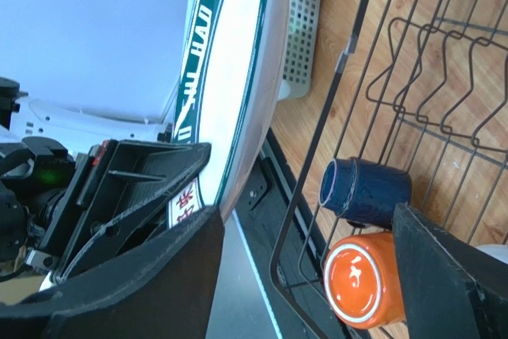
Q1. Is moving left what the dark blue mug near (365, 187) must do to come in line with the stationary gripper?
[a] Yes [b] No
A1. a

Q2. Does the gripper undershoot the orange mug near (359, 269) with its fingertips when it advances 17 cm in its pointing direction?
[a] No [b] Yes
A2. a

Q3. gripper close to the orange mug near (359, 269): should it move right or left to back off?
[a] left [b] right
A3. a

